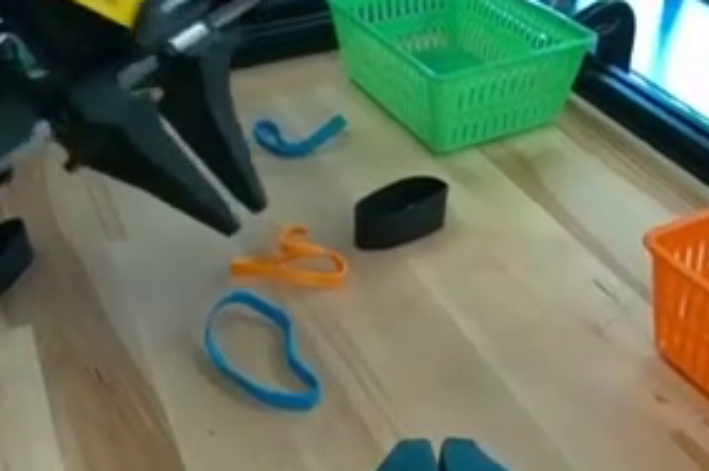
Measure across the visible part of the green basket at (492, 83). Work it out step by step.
Real size ≈ 14.6 cm
Edges: (352, 80), (578, 23)
Size in pixels = √((578 - 352)² + (80 - 23)²) = 233 px
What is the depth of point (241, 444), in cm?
32.2
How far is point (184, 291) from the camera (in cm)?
39.3
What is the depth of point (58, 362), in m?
0.359
